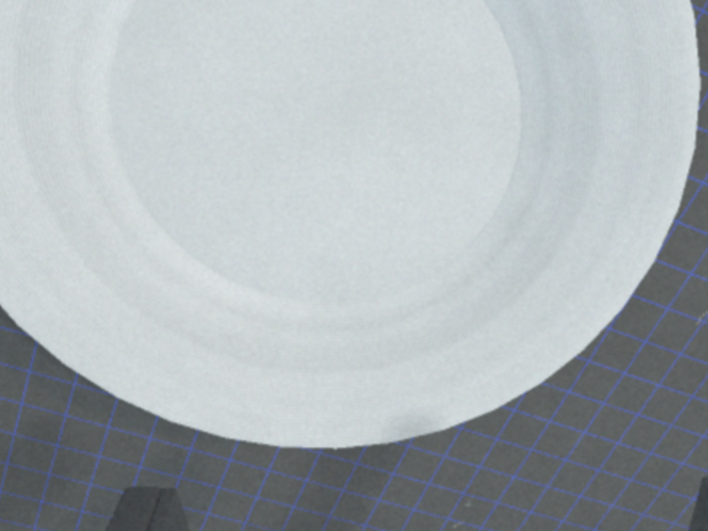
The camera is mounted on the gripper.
The plate located at 298,110 has a depth from the camera of 18 cm.
Seen from the camera, pixel 384,267 lies at a depth of 20 cm.
Between pixel 47,196 and pixel 542,441, the one lying at greater depth is pixel 542,441.
As the crow flies, pixel 47,196 to pixel 352,146 is 7 cm.
The 3D distance between the plate located at 298,110 and pixel 384,267 comes to 5 cm.
Pixel 183,377 lies at roughly 21 cm from the camera.
A string stretched from pixel 183,377 to pixel 483,158 would measure 10 cm.
Seen from the camera, pixel 352,146 lies at a depth of 19 cm.
